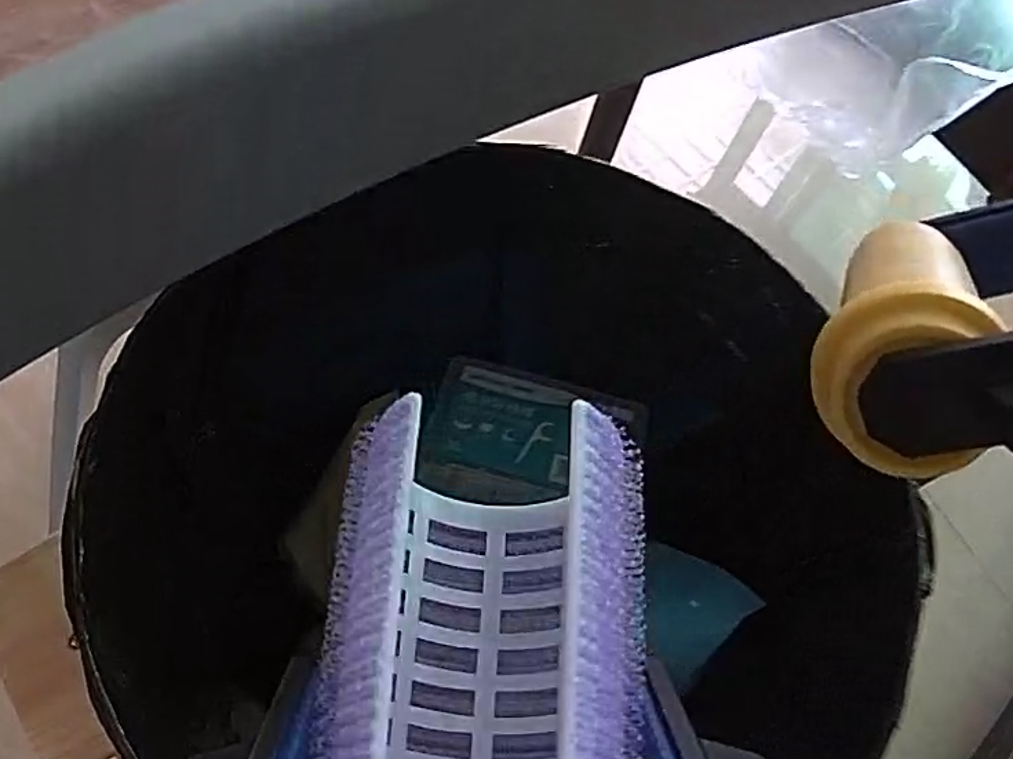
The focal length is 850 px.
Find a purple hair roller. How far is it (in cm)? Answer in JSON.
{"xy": [481, 688], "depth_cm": 9.5}
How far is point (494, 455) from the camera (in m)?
0.300
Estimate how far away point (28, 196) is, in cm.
7.8
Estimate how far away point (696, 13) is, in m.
0.122
